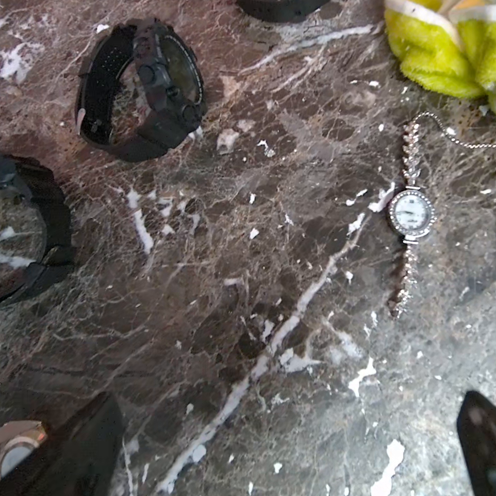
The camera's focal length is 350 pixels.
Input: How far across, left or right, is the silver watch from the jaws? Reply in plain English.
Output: 7.2 centimetres to the right to line up with the silver watch.
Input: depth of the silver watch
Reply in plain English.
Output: It's roughly 20.0 centimetres from the lens.
